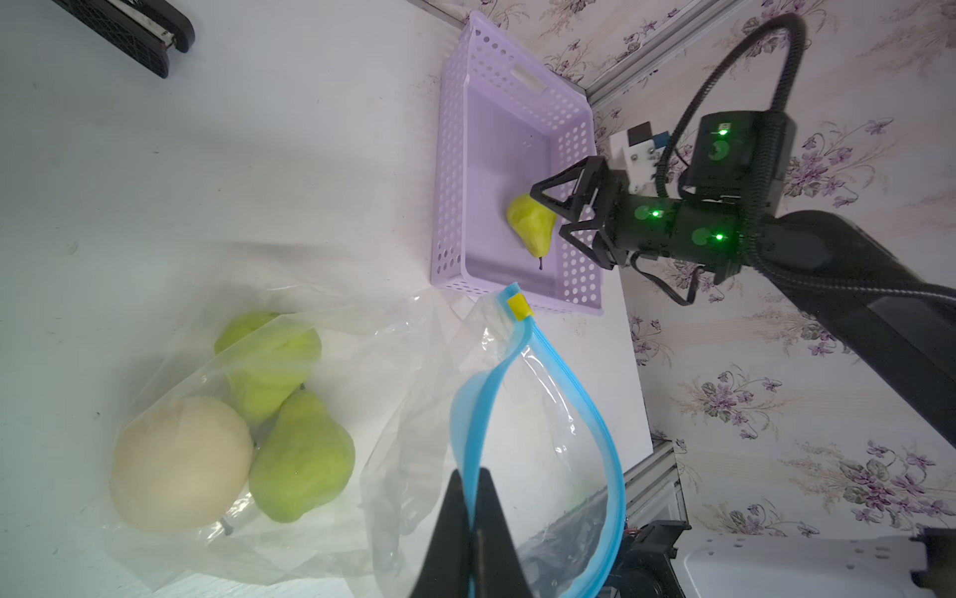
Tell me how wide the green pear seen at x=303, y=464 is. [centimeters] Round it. 7 centimeters
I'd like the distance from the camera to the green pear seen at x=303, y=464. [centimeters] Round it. 25 centimeters
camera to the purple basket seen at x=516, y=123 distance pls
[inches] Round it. 22 inches
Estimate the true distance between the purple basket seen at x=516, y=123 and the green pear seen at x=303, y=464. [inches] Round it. 21 inches
